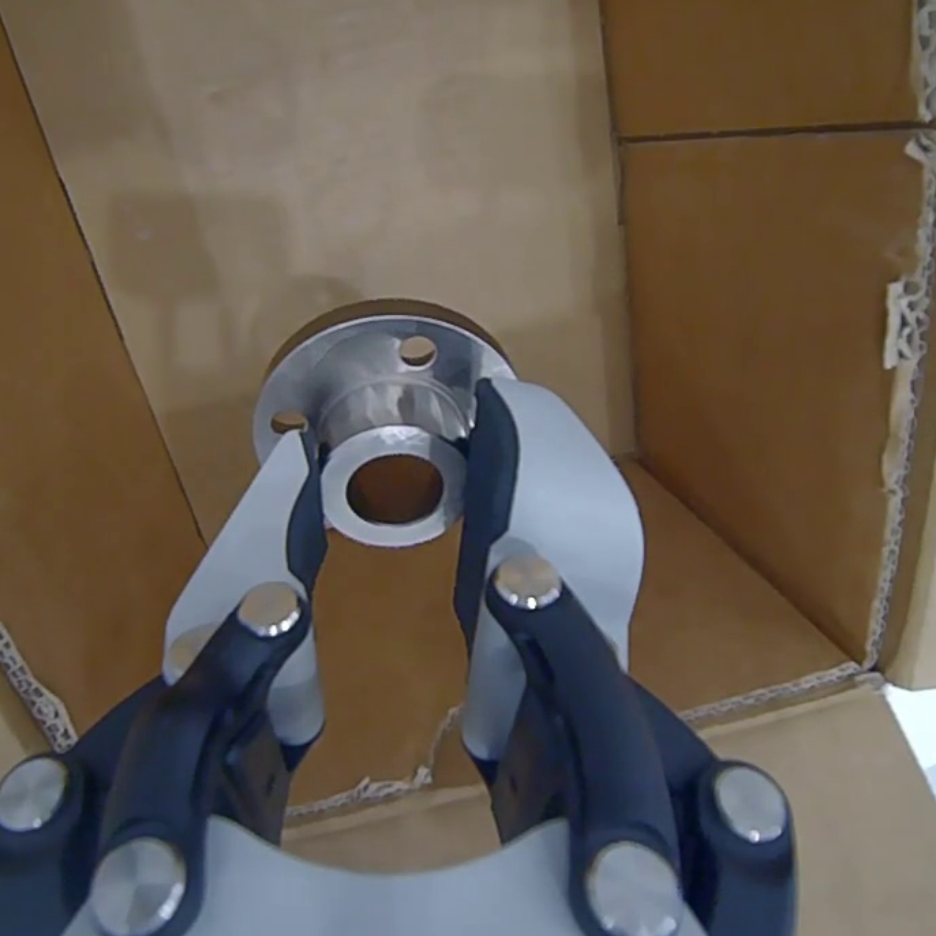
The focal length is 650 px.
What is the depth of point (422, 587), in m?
0.266
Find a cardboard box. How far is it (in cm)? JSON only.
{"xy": [68, 78], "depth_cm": 22.8}
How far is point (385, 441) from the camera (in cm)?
12.6
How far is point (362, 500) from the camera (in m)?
0.138
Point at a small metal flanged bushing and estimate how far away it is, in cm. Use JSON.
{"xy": [384, 378], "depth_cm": 13.2}
